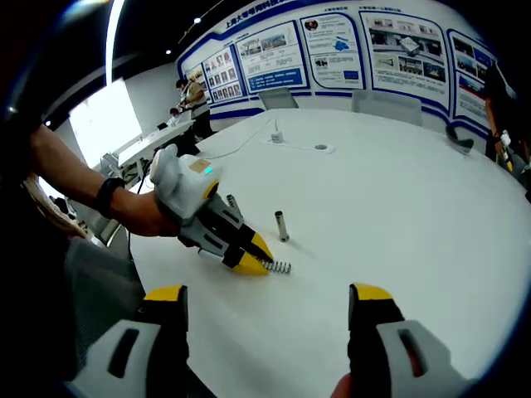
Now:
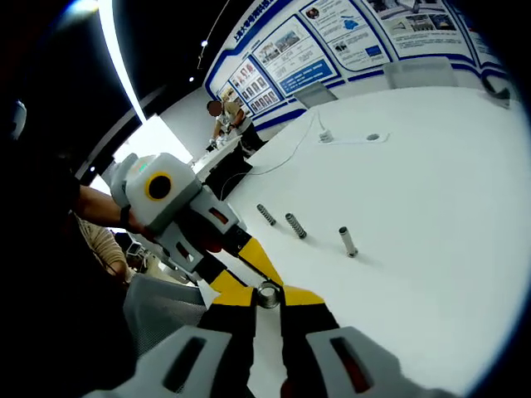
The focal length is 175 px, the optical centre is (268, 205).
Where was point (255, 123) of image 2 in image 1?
[211, 111]
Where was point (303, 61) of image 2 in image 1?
[279, 65]
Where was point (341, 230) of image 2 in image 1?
[277, 213]
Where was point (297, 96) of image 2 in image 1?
[260, 95]
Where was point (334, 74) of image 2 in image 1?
[304, 84]
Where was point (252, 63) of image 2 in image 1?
[231, 53]
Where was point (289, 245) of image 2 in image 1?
hidden
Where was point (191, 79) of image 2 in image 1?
[168, 51]
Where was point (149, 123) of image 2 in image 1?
[113, 86]
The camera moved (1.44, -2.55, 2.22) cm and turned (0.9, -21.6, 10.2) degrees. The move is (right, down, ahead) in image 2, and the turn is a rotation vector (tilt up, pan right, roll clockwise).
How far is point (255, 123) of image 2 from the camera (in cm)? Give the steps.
Same point in image 1: (211, 111)
Lens distortion: too large to triangulate
Estimated depth ~ 382.1 cm
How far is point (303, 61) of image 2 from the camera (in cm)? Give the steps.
Same point in image 1: (279, 65)
Lens distortion: too large to triangulate
Estimated depth ~ 176.6 cm
